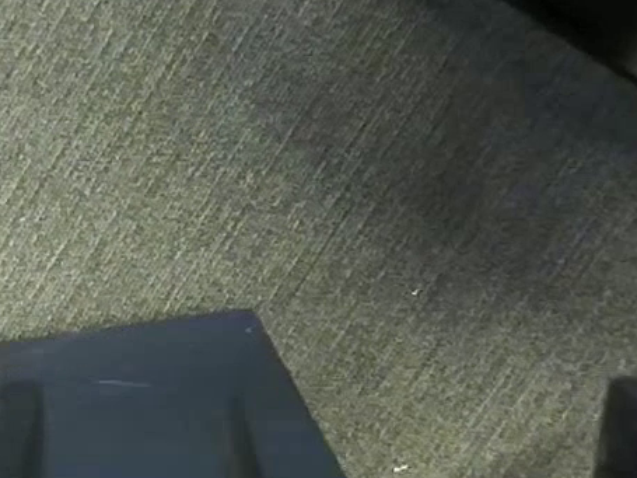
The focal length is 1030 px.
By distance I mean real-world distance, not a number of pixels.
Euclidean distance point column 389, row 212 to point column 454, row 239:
6.4cm.
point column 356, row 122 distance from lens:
96.9cm.
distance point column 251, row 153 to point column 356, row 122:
9.9cm.
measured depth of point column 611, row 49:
88.5cm.
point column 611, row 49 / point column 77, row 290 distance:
50.2cm.
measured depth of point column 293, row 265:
96.9cm.
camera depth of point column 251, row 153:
96.2cm.
